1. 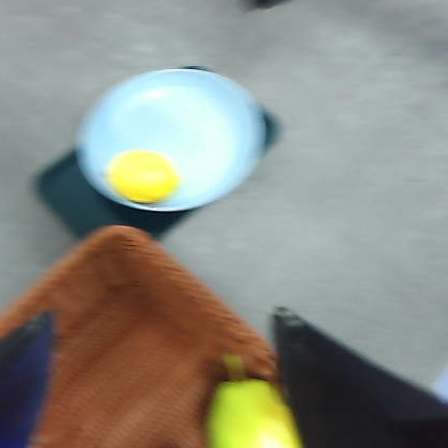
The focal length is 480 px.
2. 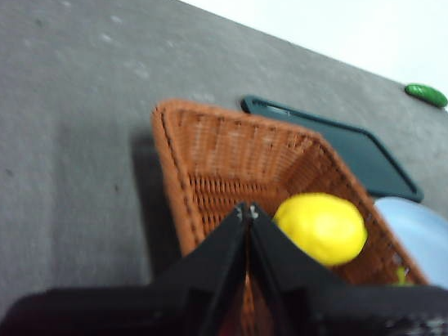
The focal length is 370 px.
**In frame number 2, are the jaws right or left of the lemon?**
Left.

